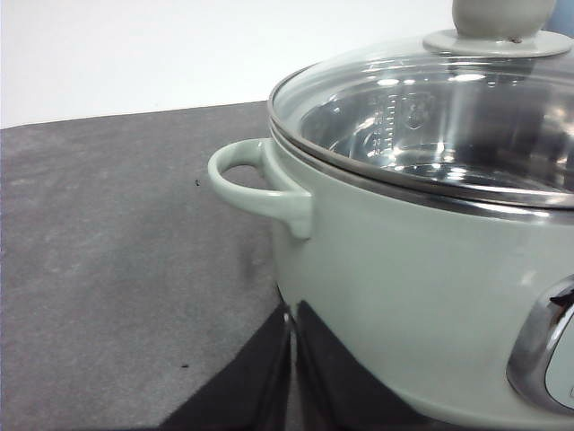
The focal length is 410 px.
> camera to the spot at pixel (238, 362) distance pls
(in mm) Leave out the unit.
90
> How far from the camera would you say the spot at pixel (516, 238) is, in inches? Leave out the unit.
5
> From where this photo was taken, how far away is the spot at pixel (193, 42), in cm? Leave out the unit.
65
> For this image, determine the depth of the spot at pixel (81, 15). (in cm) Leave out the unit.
60
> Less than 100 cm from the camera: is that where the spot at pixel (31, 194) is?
yes
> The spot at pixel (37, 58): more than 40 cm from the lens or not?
yes
